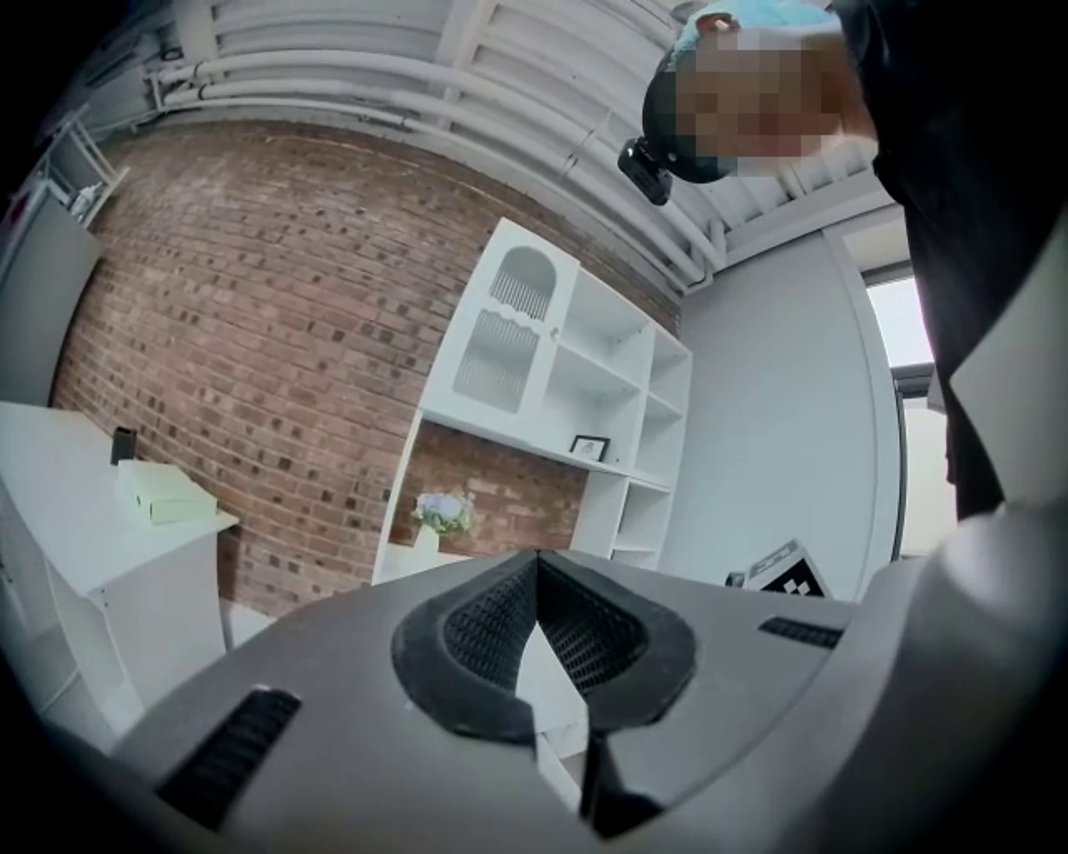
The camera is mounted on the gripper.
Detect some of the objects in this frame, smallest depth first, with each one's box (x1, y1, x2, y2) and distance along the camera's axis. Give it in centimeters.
white flower vase: [414, 525, 441, 570]; 64.8 cm
white shelf cabinet: [419, 220, 691, 569]; 69.8 cm
white desk: [374, 542, 469, 584]; 70.1 cm

